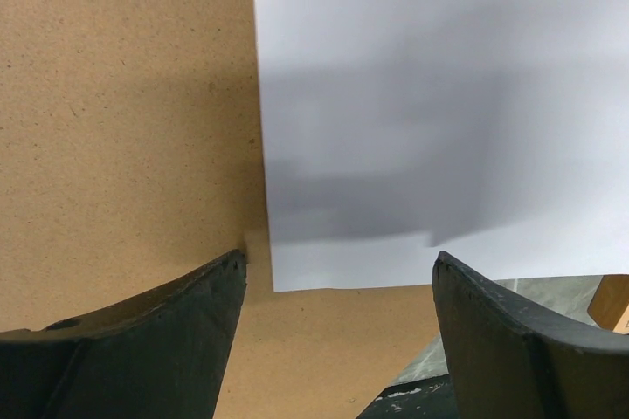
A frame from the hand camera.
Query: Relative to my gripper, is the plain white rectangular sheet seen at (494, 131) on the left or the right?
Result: right
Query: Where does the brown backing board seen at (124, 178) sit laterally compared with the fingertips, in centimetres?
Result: I'd say 7.0 centimeters to the left.
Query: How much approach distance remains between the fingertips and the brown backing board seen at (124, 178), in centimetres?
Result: 0.5 centimeters ahead.
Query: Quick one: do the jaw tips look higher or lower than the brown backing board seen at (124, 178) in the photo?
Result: In the photo, the jaw tips appear lower than the brown backing board seen at (124, 178).
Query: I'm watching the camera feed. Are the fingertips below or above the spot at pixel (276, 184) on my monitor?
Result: The fingertips appear below the spot at pixel (276, 184) in the image.
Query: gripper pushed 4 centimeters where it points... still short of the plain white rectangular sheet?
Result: No
